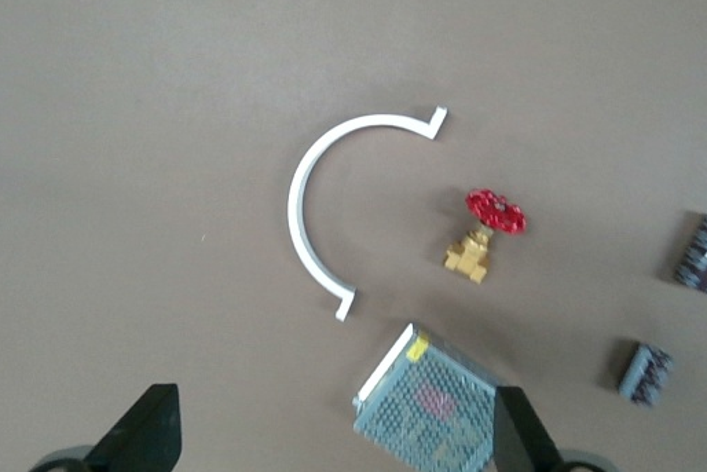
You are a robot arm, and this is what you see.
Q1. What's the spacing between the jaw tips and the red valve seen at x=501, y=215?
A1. roughly 11.7 in

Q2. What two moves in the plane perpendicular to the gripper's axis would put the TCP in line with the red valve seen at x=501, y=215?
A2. right 4.6 in, up 1.5 in

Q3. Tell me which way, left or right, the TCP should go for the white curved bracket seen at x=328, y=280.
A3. left

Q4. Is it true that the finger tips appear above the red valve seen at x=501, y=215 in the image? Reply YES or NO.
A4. NO

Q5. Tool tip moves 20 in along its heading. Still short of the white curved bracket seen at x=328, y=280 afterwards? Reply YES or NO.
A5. NO

